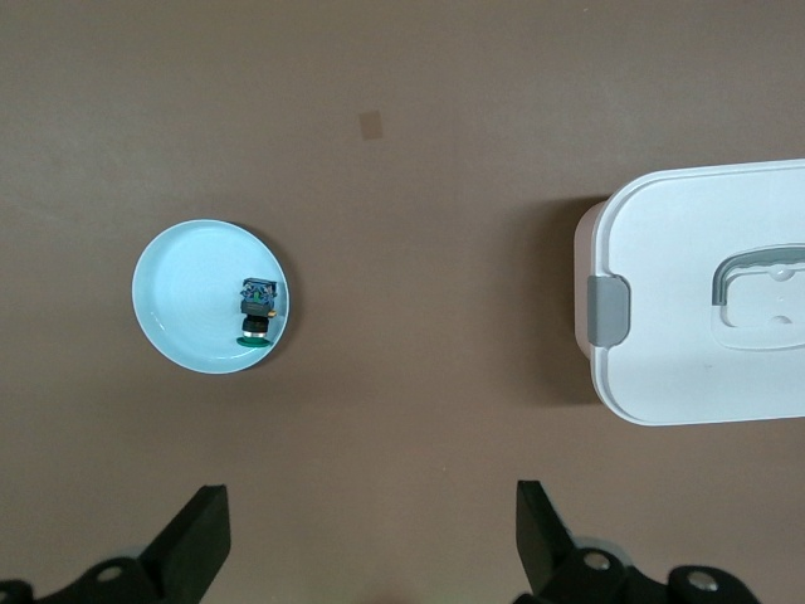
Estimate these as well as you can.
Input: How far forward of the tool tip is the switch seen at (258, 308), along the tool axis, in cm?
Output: Around 40.1 cm
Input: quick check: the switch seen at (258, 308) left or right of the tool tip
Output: Left
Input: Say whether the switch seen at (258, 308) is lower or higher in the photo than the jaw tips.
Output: Higher
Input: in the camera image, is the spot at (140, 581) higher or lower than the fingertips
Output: Lower
